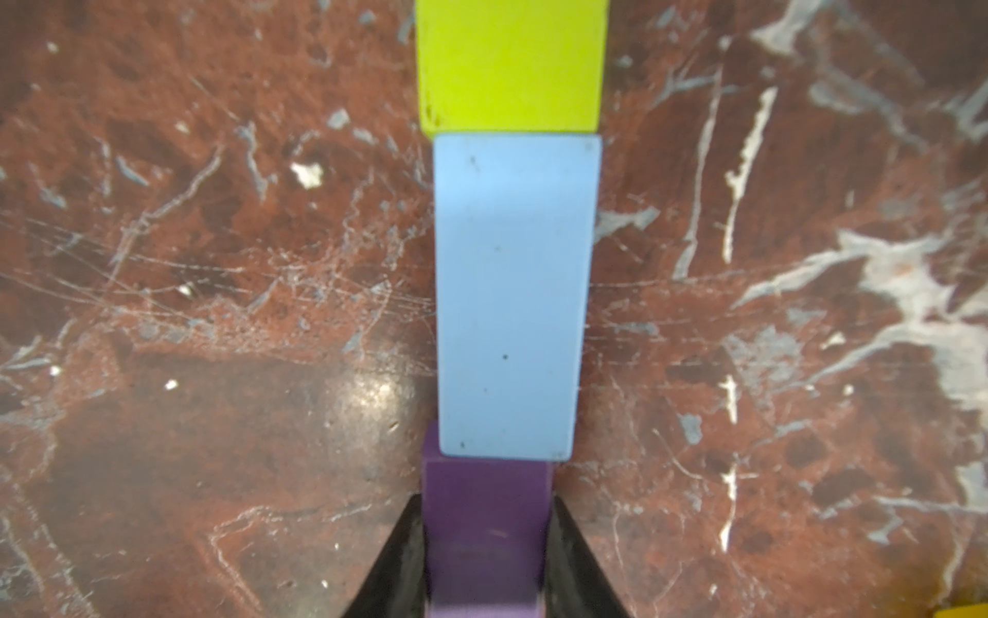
[request] Sideways and up-down adjustment to point the claw at the purple block at (485, 498)?
[reply] 0.0 inches to the left / 0.7 inches up.
[request] In the robot's wrist image, does the tool tip move up or down to aim at the light blue block at (516, 183)?
(A) down
(B) up
[reply] B
[request] How far am I from the lime green block at (509, 56), measured at the fingertips?
(A) 10.6 inches
(B) 6.4 inches
(C) 3.8 inches
(D) 2.3 inches
[reply] C
[request] Sideways, where's the light blue block at (516, 183) compared to the fingertips?
[reply] 0.2 inches to the right.
